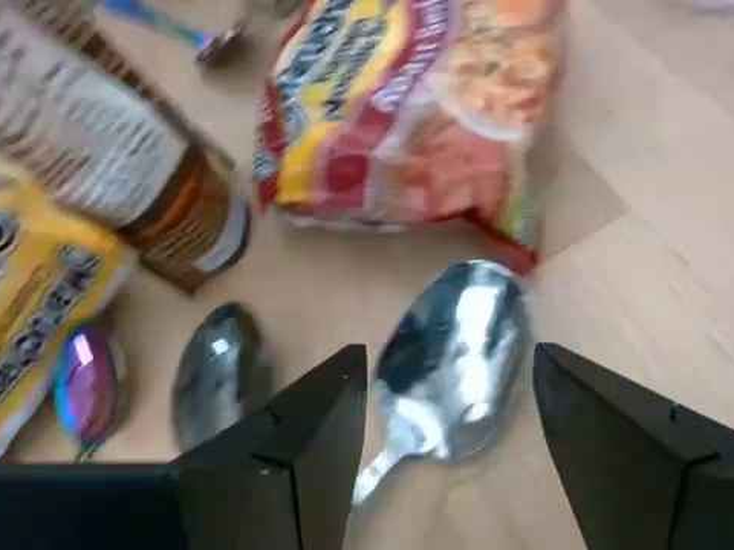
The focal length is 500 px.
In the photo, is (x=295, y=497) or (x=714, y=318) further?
(x=714, y=318)

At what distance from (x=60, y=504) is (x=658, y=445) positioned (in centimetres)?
6.4

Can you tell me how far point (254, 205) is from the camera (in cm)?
20.8

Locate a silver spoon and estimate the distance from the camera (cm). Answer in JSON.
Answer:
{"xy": [454, 359], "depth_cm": 13.6}

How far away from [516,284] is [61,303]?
157 millimetres

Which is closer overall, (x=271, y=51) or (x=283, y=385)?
(x=283, y=385)

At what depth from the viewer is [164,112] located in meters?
0.162

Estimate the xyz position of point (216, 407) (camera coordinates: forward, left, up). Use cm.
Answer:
(15.3, 4.5, -4.0)

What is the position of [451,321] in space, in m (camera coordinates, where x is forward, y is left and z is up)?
(0.139, -0.024, -0.013)

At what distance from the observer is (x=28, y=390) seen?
0.589 feet

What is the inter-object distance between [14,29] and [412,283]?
129mm

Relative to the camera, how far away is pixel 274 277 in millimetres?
188

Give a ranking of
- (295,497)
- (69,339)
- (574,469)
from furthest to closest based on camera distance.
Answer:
(69,339) → (574,469) → (295,497)

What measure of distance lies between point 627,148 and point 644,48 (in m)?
0.048

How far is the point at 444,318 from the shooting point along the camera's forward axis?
0.141 m

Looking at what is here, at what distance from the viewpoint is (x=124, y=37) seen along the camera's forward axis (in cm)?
31.6

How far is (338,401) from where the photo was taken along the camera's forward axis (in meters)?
0.077

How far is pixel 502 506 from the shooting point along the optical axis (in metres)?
0.127
